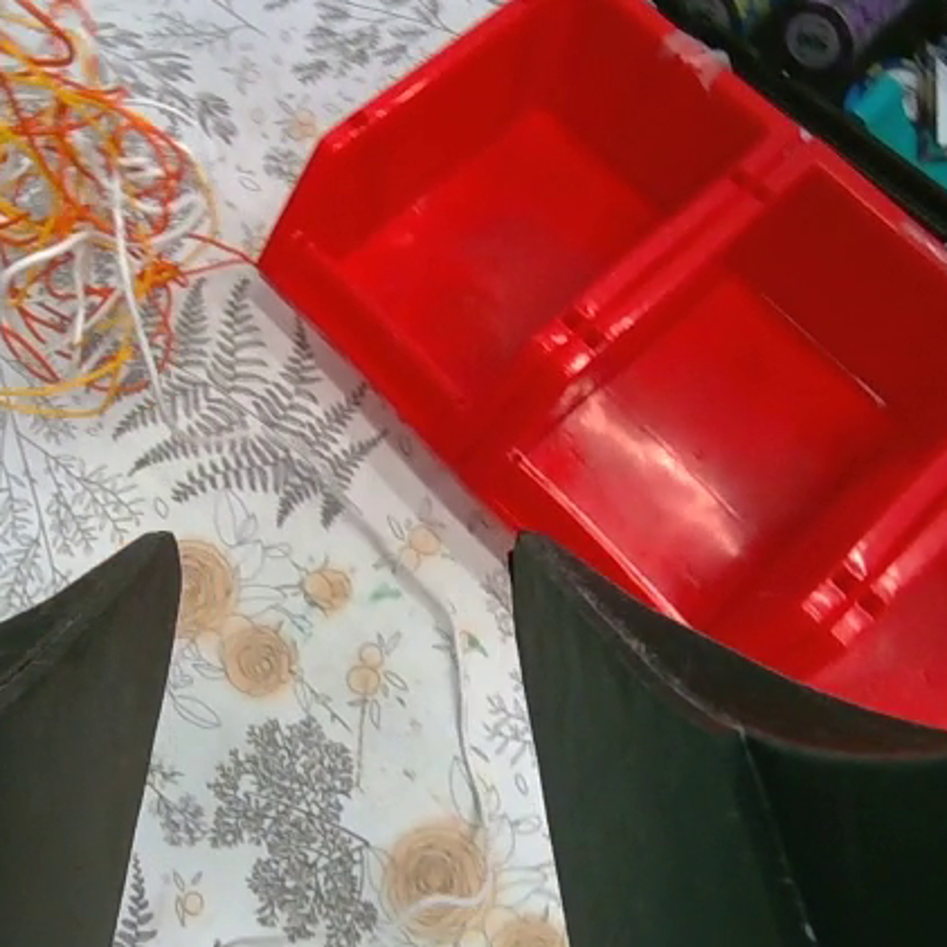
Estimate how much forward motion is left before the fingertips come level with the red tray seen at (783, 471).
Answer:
around 14.6 cm
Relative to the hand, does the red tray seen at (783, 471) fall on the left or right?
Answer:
right
